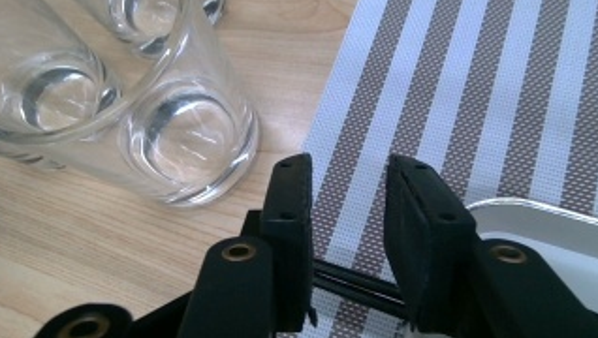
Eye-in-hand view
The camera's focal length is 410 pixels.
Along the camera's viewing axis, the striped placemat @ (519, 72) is 17.2 cm out.
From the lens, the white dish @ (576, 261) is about 14.0 cm away.
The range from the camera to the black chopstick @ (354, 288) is 13.4 cm.
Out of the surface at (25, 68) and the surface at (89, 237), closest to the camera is the surface at (25, 68).
